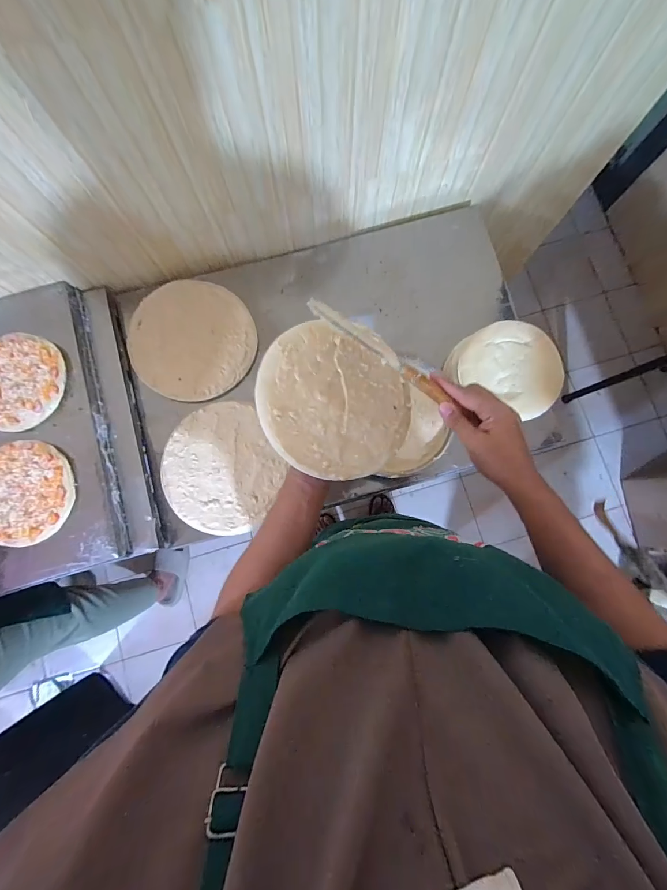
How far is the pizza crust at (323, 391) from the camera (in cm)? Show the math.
Opposite edges: (322, 319), (323, 480)
Actual size ≈ 19.7 cm
Size in the image = √((323 - 322)² + (480 - 319)²) = 161 px
Focal length ≈ 350 px
Depth = focal length · actual size / size in the image = 350 · 19.7 / 161 = 42.8 cm
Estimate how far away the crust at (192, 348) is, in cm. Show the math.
Opposite edges: (126, 340), (258, 340)
Actual size ≈ 29.9 cm
Size in the image = 258 - 126 = 132 px
Depth = focal length · actual size / size in the image = 350 · 29.9 / 132 = 79.3 cm
